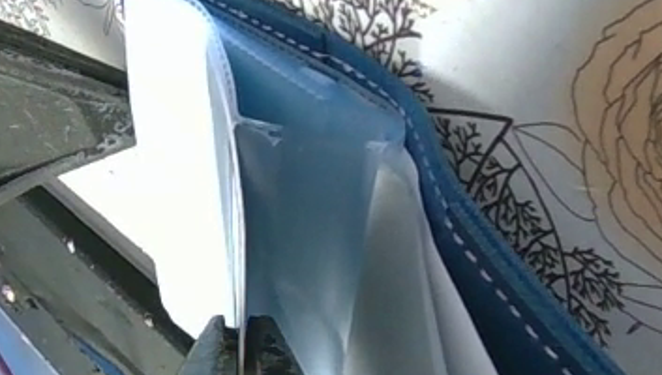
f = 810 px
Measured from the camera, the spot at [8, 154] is 0.179 m away.
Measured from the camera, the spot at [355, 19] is 0.126 m away.
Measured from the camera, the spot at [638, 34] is 0.094 m away.
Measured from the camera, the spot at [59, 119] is 0.175 m away.
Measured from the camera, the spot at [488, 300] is 0.119 m away.
